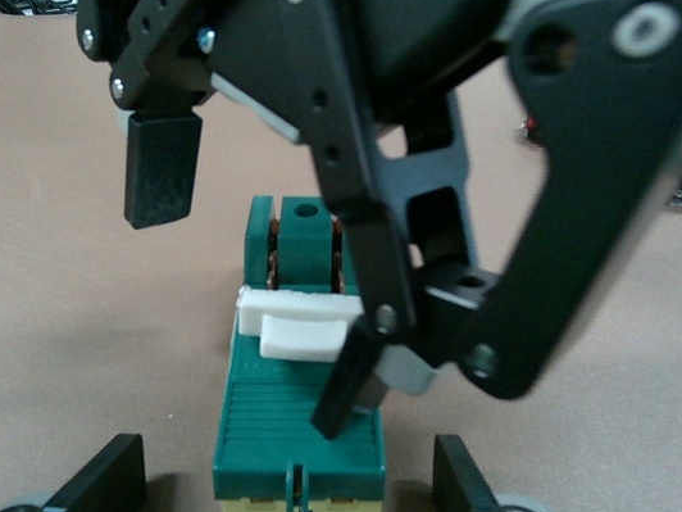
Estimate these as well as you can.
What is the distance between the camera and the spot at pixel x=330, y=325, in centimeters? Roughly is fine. about 14 cm
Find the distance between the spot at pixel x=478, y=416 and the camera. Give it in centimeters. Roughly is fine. about 17 cm
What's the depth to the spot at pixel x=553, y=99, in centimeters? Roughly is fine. about 7 cm
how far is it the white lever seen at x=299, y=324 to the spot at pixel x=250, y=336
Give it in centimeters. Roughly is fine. about 2 cm
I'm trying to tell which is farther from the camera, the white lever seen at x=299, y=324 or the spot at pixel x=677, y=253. the spot at pixel x=677, y=253
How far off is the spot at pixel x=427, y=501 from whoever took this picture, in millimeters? about 141 mm
